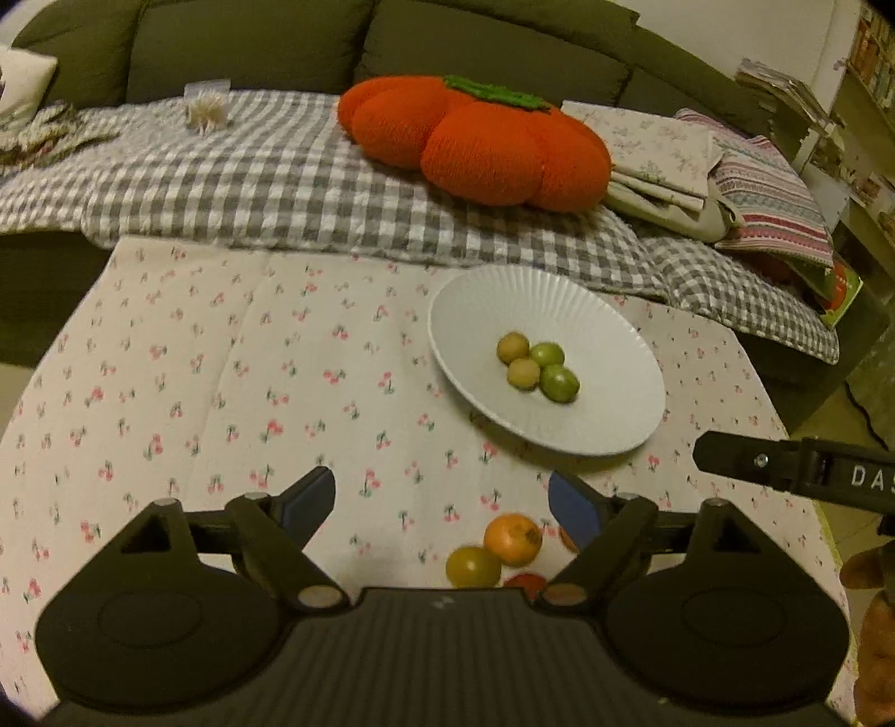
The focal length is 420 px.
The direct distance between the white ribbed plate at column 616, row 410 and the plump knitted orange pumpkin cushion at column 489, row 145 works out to 11 inches.
